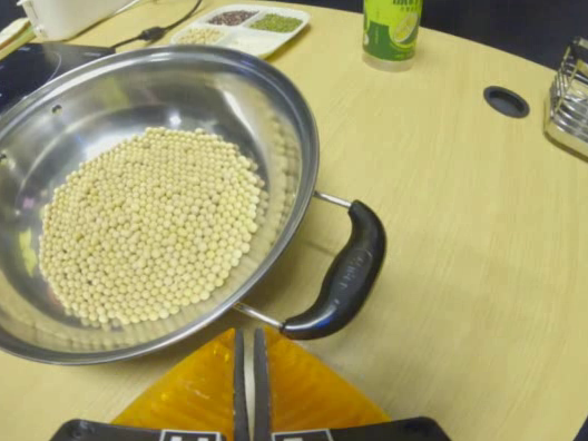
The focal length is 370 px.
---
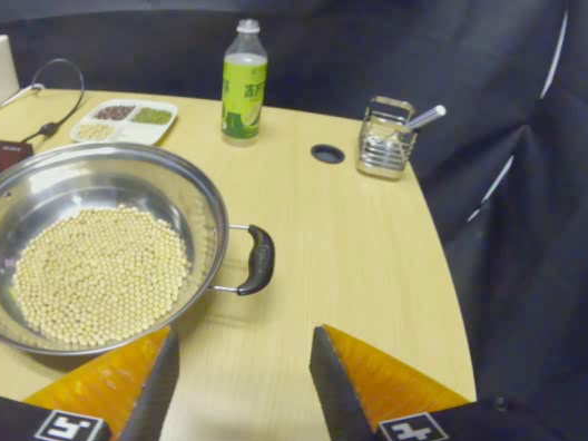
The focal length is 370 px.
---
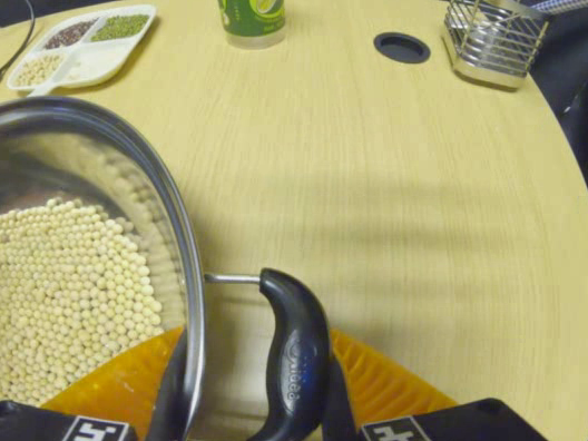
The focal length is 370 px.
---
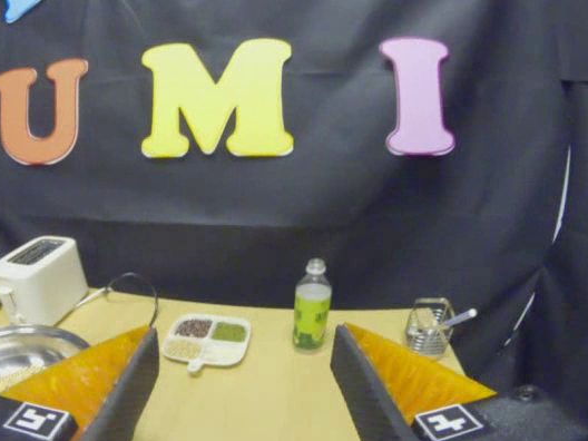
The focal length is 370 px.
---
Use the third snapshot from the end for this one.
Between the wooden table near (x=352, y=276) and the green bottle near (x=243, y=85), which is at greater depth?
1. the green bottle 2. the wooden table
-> 1
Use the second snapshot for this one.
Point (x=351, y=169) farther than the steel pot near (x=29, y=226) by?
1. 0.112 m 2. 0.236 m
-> 2
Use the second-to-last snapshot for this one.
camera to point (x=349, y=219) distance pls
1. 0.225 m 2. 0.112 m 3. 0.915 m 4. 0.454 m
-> 1
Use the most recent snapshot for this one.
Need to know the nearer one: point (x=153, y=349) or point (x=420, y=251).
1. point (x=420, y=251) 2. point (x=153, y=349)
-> 2
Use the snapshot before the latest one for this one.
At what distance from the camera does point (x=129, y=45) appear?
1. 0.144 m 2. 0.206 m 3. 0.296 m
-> 3
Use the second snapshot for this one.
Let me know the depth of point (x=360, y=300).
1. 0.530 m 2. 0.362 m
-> 2
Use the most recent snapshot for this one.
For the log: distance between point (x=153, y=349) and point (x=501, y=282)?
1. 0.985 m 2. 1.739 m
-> 1
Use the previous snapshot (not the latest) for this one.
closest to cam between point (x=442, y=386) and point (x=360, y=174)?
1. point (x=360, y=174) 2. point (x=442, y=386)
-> 2
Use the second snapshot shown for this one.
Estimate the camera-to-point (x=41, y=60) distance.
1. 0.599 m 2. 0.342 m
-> 1
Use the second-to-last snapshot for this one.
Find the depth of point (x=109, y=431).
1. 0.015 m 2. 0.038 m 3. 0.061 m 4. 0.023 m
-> 3
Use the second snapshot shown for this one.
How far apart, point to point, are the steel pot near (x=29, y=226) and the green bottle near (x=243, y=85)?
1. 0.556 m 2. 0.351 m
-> 2
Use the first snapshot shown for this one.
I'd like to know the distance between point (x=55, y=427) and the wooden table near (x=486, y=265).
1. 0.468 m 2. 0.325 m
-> 2
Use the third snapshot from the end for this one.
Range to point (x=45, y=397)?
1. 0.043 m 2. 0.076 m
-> 2
